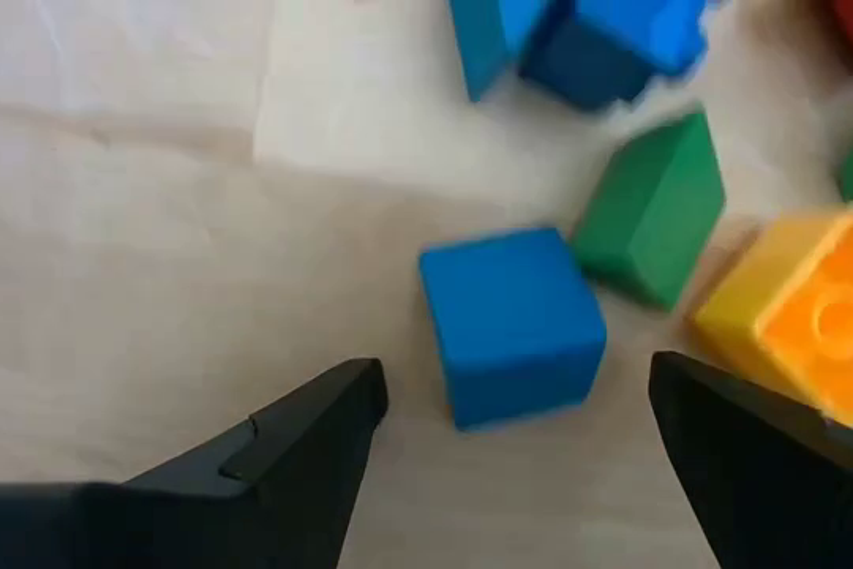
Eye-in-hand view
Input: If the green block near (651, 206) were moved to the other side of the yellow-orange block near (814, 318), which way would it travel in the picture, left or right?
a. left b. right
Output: b.
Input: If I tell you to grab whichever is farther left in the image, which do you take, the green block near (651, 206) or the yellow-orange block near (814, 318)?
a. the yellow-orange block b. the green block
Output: b.
